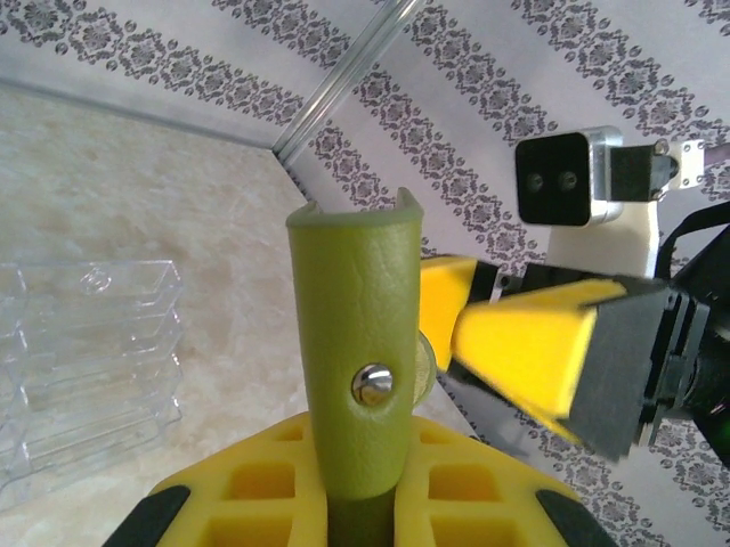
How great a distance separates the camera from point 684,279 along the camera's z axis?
8.69 inches

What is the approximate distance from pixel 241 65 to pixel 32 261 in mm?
454

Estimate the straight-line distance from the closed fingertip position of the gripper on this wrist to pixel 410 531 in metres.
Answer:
0.039

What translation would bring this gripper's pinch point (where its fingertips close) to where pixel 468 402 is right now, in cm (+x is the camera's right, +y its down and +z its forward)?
(18.5, 17.7, 65.9)

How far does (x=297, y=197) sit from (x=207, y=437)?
0.493 m

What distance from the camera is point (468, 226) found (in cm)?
73.4

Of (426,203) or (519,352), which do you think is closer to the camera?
(519,352)

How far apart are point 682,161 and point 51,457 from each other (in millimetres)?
379

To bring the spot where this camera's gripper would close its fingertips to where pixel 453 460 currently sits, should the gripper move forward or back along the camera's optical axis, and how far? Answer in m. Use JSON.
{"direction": "back", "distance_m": 0.022}

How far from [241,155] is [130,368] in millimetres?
462

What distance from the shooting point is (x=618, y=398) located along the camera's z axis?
0.137 metres

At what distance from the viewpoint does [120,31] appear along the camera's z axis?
0.530m

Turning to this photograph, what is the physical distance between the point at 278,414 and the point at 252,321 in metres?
0.111

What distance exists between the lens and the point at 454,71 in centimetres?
72.6

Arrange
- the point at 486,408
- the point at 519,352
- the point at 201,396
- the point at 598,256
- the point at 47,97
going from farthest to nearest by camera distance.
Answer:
the point at 486,408 > the point at 47,97 > the point at 201,396 > the point at 598,256 > the point at 519,352

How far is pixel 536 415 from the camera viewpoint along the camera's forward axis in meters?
0.132

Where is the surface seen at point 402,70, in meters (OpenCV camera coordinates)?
(0.077, -0.358, 0.771)

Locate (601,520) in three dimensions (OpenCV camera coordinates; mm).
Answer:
(366, 364, 664)

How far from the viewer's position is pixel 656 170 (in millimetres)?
173

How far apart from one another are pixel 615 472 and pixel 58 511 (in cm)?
69.1

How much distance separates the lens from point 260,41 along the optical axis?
0.666 m

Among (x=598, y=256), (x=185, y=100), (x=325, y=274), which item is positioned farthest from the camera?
(x=185, y=100)

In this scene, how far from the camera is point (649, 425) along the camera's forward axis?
0.538ft

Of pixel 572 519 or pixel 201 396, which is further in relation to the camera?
pixel 201 396

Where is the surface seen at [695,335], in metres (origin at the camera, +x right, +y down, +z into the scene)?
(0.125, 0.022, 0.164)

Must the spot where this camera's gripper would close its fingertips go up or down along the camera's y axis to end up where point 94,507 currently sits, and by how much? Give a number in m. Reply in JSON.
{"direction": "down", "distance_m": 0.113}

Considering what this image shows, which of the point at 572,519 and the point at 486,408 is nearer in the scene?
the point at 572,519
